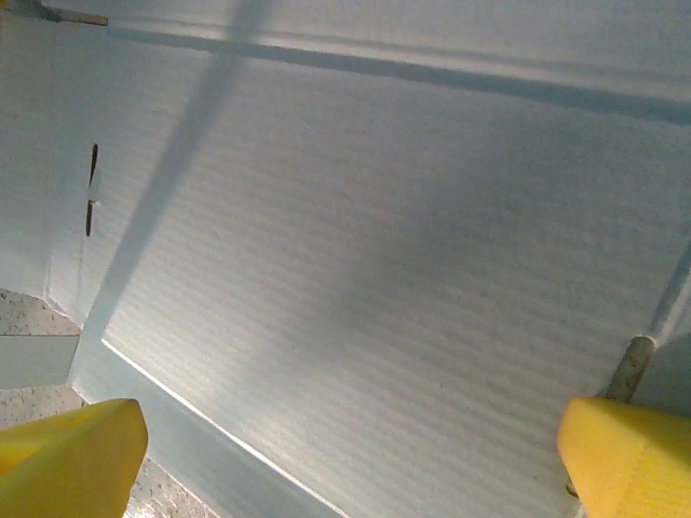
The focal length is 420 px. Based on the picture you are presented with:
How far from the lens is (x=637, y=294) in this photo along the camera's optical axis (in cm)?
8.4

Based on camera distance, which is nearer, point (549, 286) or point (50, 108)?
point (549, 286)

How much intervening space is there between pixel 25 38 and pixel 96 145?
7.4cm

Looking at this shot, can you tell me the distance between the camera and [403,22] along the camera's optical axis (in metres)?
0.10

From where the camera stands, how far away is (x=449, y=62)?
9.8 cm

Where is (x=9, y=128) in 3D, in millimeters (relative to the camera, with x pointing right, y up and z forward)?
(-169, 67, 210)

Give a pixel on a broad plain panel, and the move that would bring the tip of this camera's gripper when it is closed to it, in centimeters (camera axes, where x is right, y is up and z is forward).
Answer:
(378,259), offset (0.7, 3.6, 2.0)

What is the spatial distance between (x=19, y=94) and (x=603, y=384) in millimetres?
262

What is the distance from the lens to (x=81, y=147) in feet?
0.59

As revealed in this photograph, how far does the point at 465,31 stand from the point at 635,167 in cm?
4.7

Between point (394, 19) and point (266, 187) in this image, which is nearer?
point (394, 19)

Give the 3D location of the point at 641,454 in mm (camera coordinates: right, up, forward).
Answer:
(49, -32, 70)

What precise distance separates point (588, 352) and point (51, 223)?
224 millimetres

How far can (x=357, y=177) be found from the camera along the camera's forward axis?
11.3 cm

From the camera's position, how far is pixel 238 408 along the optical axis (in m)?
0.15

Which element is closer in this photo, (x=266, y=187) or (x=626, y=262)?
(x=626, y=262)

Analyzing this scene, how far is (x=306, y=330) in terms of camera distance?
0.13 m

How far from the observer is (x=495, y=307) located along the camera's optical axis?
9.8 centimetres
